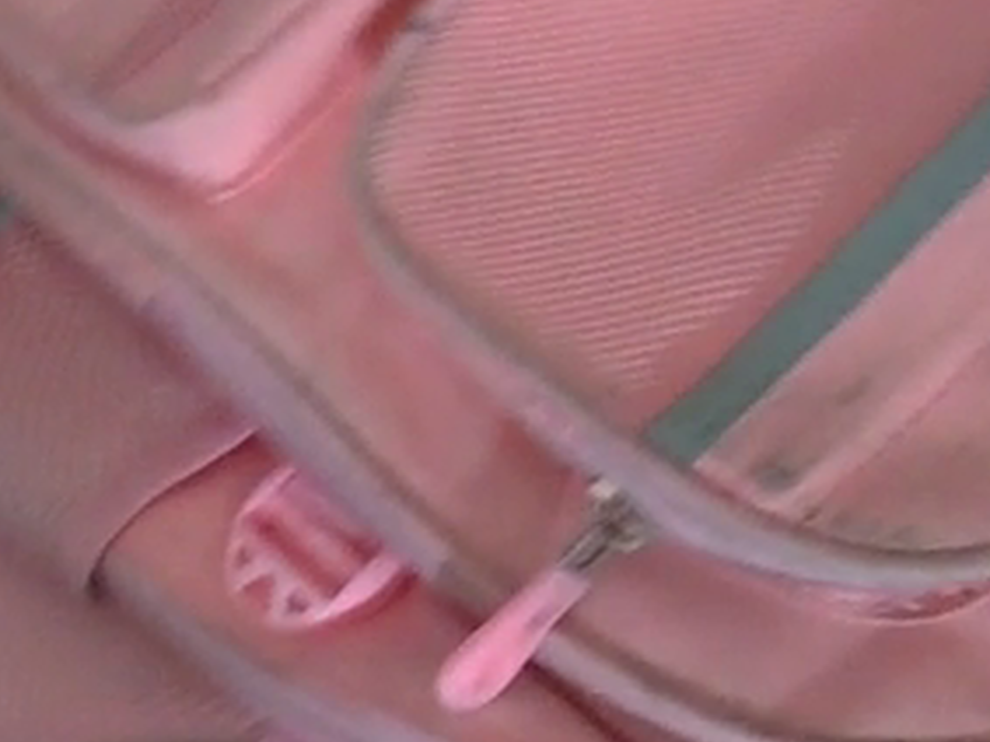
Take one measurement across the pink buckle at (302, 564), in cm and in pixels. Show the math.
True size: about 2.4 cm
Edges: (257, 615), (343, 519)
Size in pixels = sqrt((343 - 257)^2 + (615 - 519)^2) = 129 px
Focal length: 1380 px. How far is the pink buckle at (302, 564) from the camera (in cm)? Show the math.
Distance = focal length * true size / size in pixels = 1380 * 2.4 / 129 = 25.7 cm
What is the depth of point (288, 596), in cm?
25.2
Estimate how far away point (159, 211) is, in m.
0.261
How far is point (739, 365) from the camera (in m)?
0.209
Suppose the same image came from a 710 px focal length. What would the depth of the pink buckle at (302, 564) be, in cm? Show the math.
Distance = focal length * true size / size in pixels = 710 * 2.4 / 129 = 13.2 cm
